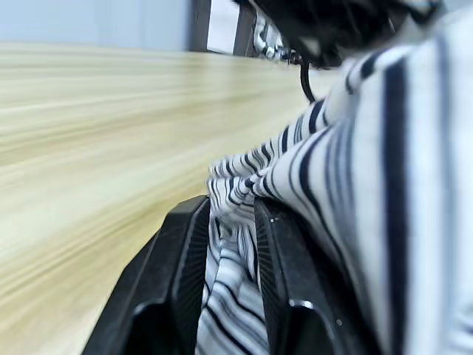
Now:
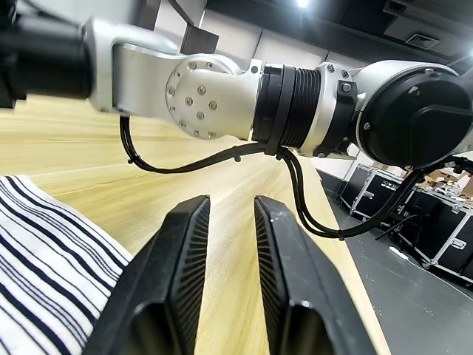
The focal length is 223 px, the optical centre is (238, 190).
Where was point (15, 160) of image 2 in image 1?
[179, 136]
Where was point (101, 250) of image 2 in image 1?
hidden
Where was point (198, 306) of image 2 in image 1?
on the gripper
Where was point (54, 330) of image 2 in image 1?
hidden
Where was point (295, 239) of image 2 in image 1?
on the gripper
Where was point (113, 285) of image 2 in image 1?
hidden
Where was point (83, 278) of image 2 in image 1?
hidden
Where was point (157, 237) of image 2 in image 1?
on the gripper
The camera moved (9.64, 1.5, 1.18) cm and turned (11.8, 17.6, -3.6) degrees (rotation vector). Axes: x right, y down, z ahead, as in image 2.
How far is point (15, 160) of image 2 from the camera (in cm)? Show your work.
Same point in image 1: (179, 136)
Lens distortion: small
Corrected for the turn = (179, 136) rotated by (-11.8, -17.6, 3.6) degrees = (102, 173)
Parallax in x = 102 - 15 = 87 px
Pixels from centre = 102 - 238 = -136 px
Depth = (focal length * move right - pixels from centre * move ahead) / parallax = (223 * 9.64 - (-136) * 1.18) / 87 = (2149.72 - (-160.48)) / 87 = 2310.2 / 87 = 26.6 cm
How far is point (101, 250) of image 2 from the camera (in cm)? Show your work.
Same point in image 1: hidden, so can't triangulate
Depth: about 19.3 cm
